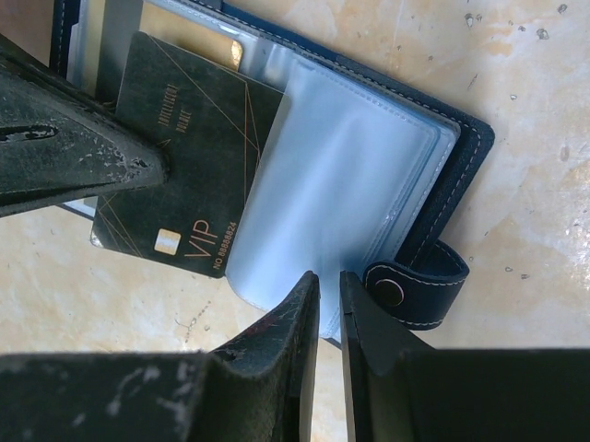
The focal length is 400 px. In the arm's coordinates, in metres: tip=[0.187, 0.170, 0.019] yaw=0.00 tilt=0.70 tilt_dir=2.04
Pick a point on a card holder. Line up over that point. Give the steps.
Card holder: pixel (413, 276)
Where the gripper would land: (330, 278)
Gap right in the image ≈ 0.033 m
Gap up in the image ≈ 0.011 m
Image right, in the arm's axes = (cos(yaw), sin(yaw)) = (cos(0.00), sin(0.00)) = (1.000, 0.000)
Image up, in the arm's axes = (-sin(yaw), cos(yaw)) = (0.000, 1.000)
Move = gap right × image right + gap up × image up = 0.033 × (1.000, 0.000) + 0.011 × (0.000, 1.000) = (0.033, 0.011) m
New position = tip + move = (0.187, 0.170) + (0.033, 0.011) = (0.220, 0.181) m
Distance to move = √(0.033² + 0.011²) = 0.035 m
Lined up before moving (within 0.02 m)? 0.035 ≥ 0.02, so no
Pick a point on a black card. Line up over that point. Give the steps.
Black card: pixel (201, 110)
Where the gripper would land: (330, 278)
Gap right in the image ≈ -0.044 m
Gap up in the image ≈ 0.060 m
Image right, in the arm's axes = (cos(yaw), sin(yaw)) = (cos(0.00), sin(0.00)) = (1.000, 0.000)
Image up, in the arm's axes = (-sin(yaw), cos(yaw)) = (0.000, 1.000)
Move = gap right × image right + gap up × image up = -0.044 × (1.000, 0.000) + 0.060 × (0.000, 1.000) = (-0.044, 0.060) m
New position = tip + move = (0.187, 0.170) + (-0.044, 0.060) = (0.143, 0.230) m
Distance to move = √((-0.044)² + 0.060²) = 0.074 m
Lined up before moving (within 0.02 m)? 0.074 ≥ 0.02, so no
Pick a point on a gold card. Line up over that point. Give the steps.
Gold card: pixel (163, 25)
Where the gripper would land: (330, 278)
Gap right in the image ≈ -0.054 m
Gap up in the image ≈ 0.088 m
Image right, in the arm's axes = (cos(yaw), sin(yaw)) = (cos(0.00), sin(0.00)) = (1.000, 0.000)
Image up, in the arm's axes = (-sin(yaw), cos(yaw)) = (0.000, 1.000)
Move = gap right × image right + gap up × image up = -0.054 × (1.000, 0.000) + 0.088 × (0.000, 1.000) = (-0.054, 0.088) m
New position = tip + move = (0.187, 0.170) + (-0.054, 0.088) = (0.133, 0.258) m
Distance to move = √((-0.054)² + 0.088²) = 0.103 m
Lined up before moving (within 0.02 m)? 0.103 ≥ 0.02, so no
